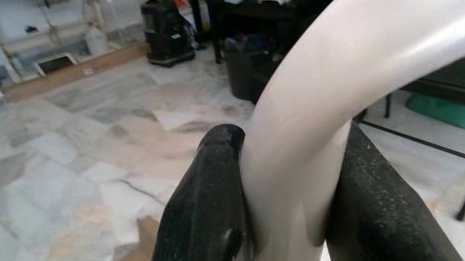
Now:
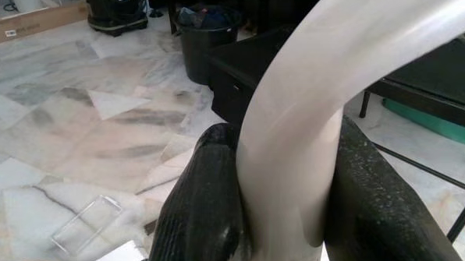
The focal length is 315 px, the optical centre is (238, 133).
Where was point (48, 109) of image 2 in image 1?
[123, 125]
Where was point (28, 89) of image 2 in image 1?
[106, 111]
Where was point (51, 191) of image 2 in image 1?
[133, 183]
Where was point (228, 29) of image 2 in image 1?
[266, 52]
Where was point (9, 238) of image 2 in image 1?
[107, 215]
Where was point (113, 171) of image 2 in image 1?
[179, 167]
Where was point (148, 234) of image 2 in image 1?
hidden
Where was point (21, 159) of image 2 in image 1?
[108, 161]
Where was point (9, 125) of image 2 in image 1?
[96, 138]
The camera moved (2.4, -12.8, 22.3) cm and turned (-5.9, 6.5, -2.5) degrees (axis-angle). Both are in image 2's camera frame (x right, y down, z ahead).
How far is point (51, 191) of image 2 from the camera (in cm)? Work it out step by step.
Same point in image 1: (133, 183)
Lens distortion: small
Corrected for the turn = (133, 183) rotated by (5.9, -6.5, 2.5) degrees = (91, 146)
Parallax in y = 146 − 191 = -45 px
Pixels from centre = 146 − 133 = 13 px
Depth = (focal length × move down − pixels from centre × move ahead) / parallax = (315 × (-12.8) − 13 × 22.3) / (-45) = (-4032 − 289.9) / (-45) = -4321.9 / (-45) = 96.0 cm
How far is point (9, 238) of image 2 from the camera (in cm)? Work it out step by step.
Same point in image 1: (107, 215)
Lens distortion: small
Corrected for the turn = (107, 215) rotated by (5.9, -6.5, 2.5) degrees = (63, 178)
Parallax in y = 178 − 238 = -60 px
Pixels from centre = 178 − 133 = 45 px
Depth = (focal length × move down − pixels from centre × move ahead) / parallax = (315 × (-12.8) − 45 × 22.3) / (-60) = (-4032 − 1003.5) / (-60) = -5035.5 / (-60) = 83.9 cm
